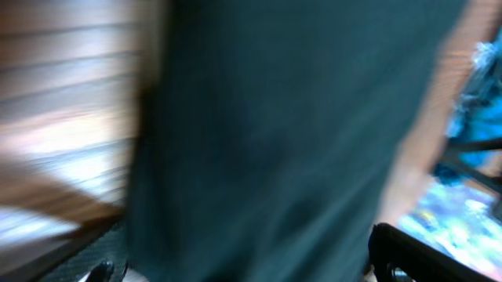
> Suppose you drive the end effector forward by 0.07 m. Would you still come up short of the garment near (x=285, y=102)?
no
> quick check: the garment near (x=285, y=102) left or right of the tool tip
right
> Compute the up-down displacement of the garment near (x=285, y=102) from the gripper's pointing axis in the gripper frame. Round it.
up 0.04 m
